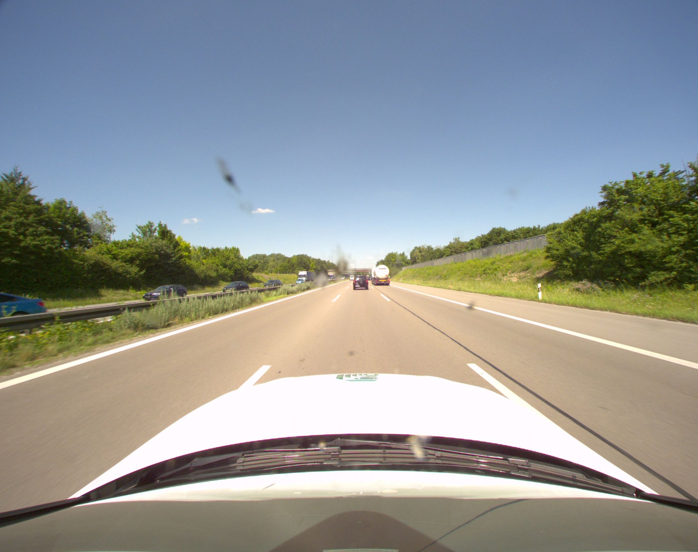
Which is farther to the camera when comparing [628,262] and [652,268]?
[628,262]

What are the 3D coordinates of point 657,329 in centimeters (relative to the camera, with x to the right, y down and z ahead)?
(825, 147, 710)

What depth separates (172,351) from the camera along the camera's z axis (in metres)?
5.58

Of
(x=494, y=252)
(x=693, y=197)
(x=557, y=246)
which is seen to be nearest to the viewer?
(x=693, y=197)

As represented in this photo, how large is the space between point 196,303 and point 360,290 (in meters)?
18.6

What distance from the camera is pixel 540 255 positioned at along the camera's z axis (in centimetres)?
2549

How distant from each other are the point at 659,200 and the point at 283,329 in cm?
1898

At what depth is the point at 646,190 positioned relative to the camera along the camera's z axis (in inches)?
532

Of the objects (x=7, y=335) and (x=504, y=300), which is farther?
(x=504, y=300)

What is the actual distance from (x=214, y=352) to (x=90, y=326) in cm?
457

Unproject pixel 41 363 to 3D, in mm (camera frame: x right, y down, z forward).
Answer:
(-5802, 1635, 4846)

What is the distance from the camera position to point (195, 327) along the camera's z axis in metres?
8.27

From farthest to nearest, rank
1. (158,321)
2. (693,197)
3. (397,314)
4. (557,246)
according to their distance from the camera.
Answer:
(557,246) → (693,197) → (397,314) → (158,321)

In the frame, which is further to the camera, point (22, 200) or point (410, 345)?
point (22, 200)

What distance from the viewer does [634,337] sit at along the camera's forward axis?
6.25m

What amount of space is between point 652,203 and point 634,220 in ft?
3.29

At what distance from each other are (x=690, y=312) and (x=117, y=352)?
51.8 ft

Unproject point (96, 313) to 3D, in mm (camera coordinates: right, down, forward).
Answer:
(-7172, 1064, 7265)

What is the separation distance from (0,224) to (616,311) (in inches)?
1644

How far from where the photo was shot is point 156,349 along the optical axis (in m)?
5.70

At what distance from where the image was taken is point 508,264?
29.4 meters

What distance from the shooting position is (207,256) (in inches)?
2688

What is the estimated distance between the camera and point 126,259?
113ft
